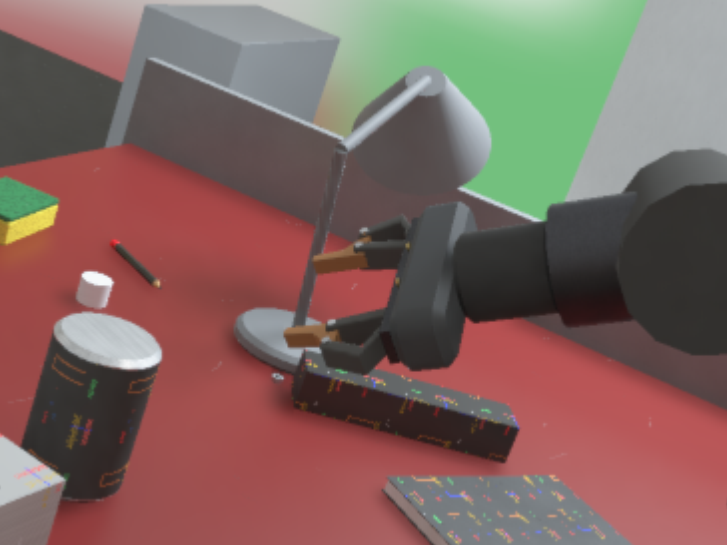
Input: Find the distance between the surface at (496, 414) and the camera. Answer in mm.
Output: 1119 millimeters
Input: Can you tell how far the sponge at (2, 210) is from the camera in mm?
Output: 1190 millimeters
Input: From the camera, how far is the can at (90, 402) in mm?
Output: 797 millimeters
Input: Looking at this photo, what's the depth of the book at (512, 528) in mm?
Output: 983 millimeters
